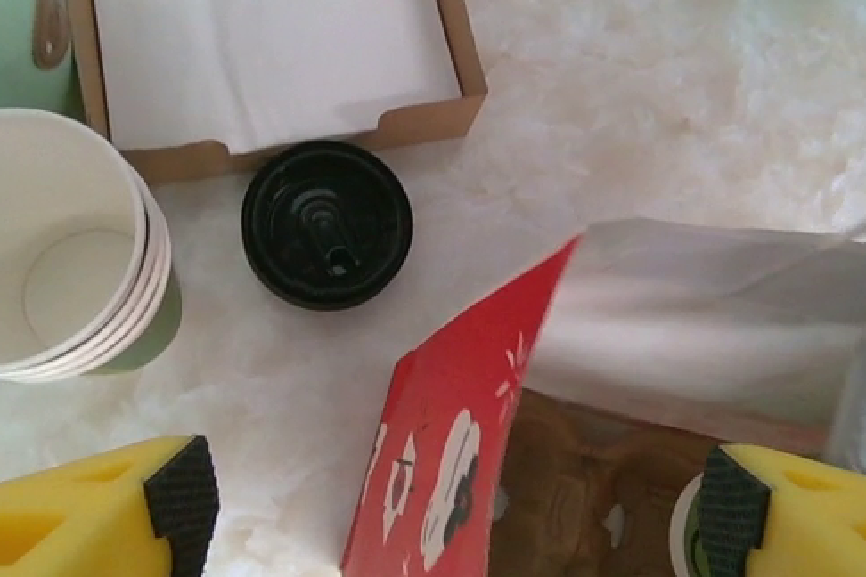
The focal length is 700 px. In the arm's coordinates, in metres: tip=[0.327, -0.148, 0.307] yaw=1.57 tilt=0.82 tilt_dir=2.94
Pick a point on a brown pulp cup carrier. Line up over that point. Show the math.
Brown pulp cup carrier: pixel (565, 485)
Spot straight below the gripper: (338, 471)
Error right in the image ≈ 0.112 m
Error up in the image ≈ -0.006 m
Image right, in the arm's axes = (cos(yaw), sin(yaw)) = (cos(1.57), sin(1.57)) = (0.001, 1.000)
Image up, in the arm's axes = (-sin(yaw), cos(yaw)) = (-1.000, 0.001)
Move = error right · image right + error up · image up = 0.112 · (0.001, 1.000) + (-0.006) · (-1.000, 0.001) = (0.006, 0.112) m
Goal = tip + move = (0.327, -0.148) + (0.006, 0.112) = (0.333, -0.036) m
Length of the move = √(0.006² + 0.112²) = 0.112 m
Lined up before the move (within 0.02 m)? 0.112 ≥ 0.02, so no
